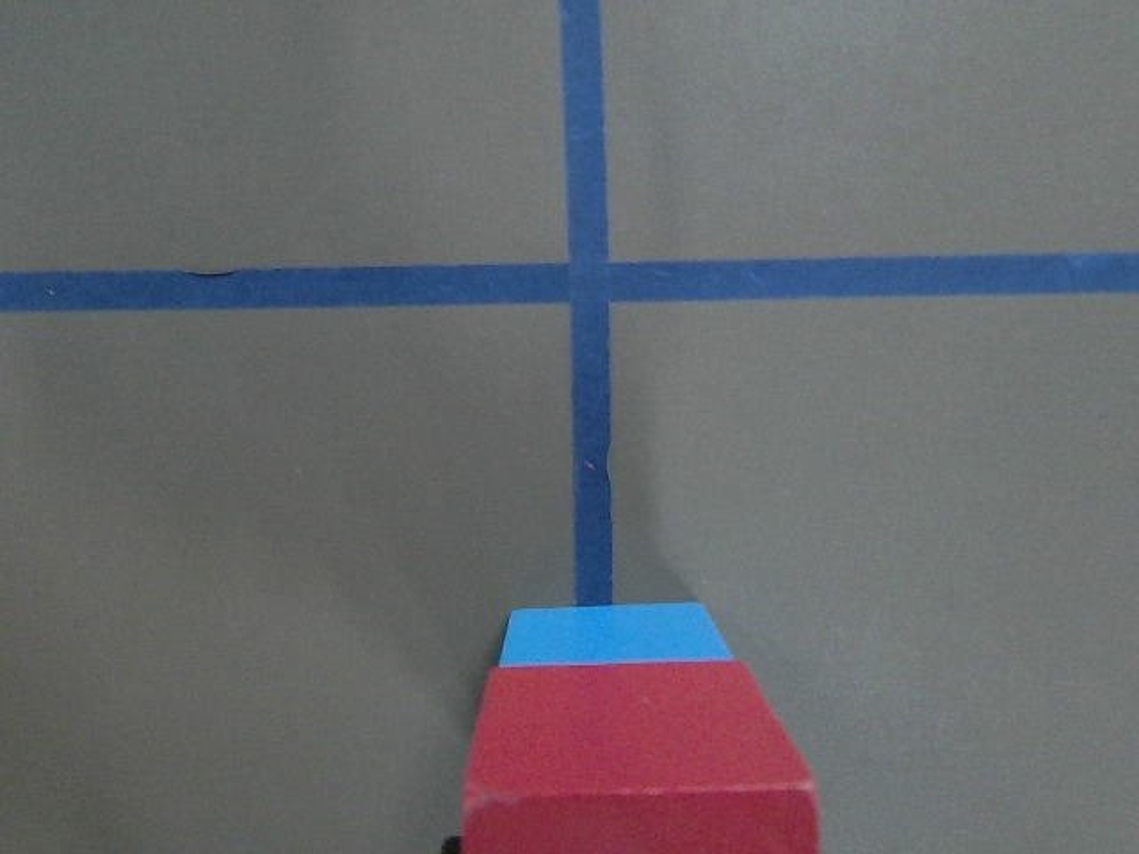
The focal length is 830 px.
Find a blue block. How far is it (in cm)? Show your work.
Position in the image: (678, 630)
Opposite edges: (505, 638), (718, 631)
Apparent span = √((718 - 505)² + (638 - 631)²) = 213 px
Actual span ≈ 4.9 cm
Depth = focal length · actual span / apparent span = 830 · 4.9 / 213 = 19.1 cm
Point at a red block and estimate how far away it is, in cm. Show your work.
Position in the image: (595, 757)
Opposite edges: (472, 757), (801, 757)
Apparent span = 801 - 472 = 329 px
Actual span ≈ 5.0 cm
Depth = focal length · actual span / apparent span = 830 · 5.0 / 329 = 12.6 cm
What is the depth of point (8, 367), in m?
0.212
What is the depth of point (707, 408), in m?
0.212
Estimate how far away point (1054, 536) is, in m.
0.215
